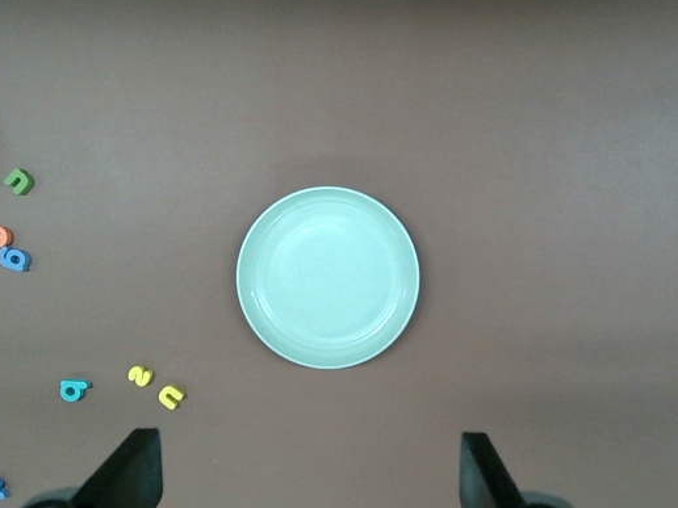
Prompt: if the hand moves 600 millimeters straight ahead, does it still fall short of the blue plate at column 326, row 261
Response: No.

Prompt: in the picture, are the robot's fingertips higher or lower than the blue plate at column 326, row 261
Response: Lower.

